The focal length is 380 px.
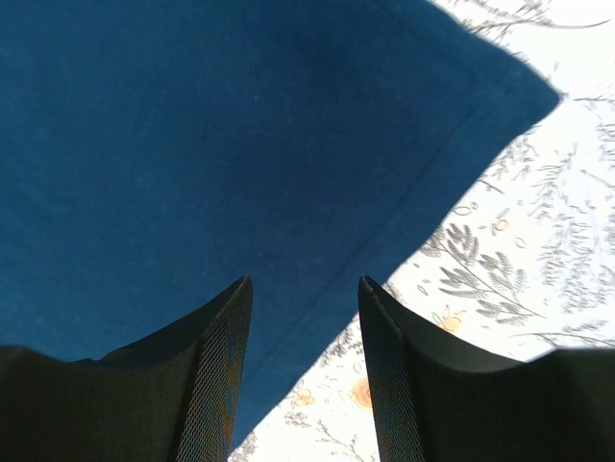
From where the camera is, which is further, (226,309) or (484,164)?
(484,164)

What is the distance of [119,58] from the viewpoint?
0.502 ft

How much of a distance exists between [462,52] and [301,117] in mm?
70

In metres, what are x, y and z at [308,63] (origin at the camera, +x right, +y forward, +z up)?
(0.000, 0.154, 0.070)

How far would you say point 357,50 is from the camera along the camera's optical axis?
0.151m

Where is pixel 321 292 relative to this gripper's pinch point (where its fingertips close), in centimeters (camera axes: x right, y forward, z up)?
(0.9, 6.2, -1.2)

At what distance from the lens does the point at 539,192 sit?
18.5 centimetres

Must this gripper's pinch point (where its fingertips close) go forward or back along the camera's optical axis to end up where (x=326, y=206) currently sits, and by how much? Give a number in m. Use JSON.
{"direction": "forward", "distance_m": 0.037}

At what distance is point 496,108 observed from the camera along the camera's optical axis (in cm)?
16.1

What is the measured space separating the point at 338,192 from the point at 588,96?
0.383 ft

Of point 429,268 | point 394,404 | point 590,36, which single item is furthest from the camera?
point 429,268

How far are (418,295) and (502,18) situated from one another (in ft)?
0.455

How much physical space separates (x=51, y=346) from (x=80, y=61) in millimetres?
171

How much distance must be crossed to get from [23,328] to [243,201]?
161 mm

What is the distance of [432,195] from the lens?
183 millimetres

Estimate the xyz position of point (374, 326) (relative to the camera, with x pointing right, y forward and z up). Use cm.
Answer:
(2.0, 11.3, -2.7)

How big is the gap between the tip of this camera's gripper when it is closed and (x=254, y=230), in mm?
54

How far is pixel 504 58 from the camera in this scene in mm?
151

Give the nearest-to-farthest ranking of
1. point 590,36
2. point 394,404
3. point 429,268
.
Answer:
point 394,404 → point 590,36 → point 429,268

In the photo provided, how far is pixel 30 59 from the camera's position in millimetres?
152

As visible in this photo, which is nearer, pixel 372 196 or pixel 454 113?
pixel 454 113

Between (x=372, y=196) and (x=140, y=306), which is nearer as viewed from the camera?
(x=372, y=196)

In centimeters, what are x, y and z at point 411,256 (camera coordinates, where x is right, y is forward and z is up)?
(5.6, 20.3, -1.1)

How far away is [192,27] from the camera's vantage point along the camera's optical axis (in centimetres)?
14.8

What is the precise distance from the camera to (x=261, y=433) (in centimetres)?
27.5

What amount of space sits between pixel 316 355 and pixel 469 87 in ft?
0.556

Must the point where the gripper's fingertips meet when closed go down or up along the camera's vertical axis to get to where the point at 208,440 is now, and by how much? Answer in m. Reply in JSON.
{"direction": "down", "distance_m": 0.027}
